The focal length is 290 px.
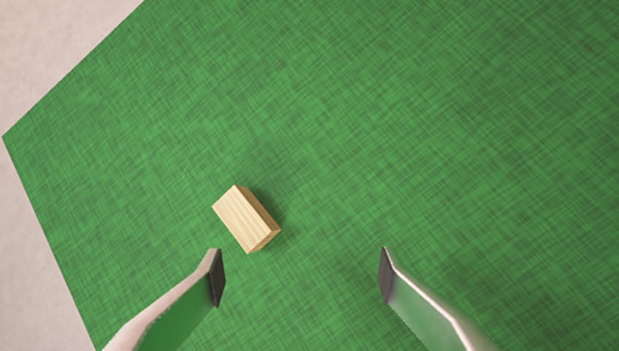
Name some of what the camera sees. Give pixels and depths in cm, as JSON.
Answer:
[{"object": "block", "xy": [246, 219], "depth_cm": 21.1}]

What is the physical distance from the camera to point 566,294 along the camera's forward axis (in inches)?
7.05

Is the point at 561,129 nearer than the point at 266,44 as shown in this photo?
Yes

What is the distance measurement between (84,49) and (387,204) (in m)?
1.427

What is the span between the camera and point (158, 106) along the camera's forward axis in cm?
26.8

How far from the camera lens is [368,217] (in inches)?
8.35

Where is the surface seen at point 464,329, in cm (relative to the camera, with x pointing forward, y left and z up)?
(10.4, -5.5, -5.5)

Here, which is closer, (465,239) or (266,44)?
(465,239)

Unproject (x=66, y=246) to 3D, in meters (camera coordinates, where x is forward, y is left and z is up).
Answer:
(0.273, 0.228, -0.067)

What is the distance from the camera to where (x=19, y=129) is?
306mm

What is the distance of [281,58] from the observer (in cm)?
24.4

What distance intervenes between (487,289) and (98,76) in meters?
0.380

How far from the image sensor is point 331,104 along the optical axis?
0.229 m

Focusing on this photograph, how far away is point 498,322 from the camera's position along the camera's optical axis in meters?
0.186

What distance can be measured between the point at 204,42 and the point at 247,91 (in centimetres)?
6.8

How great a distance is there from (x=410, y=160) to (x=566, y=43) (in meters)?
0.127

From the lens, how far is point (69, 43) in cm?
117.0
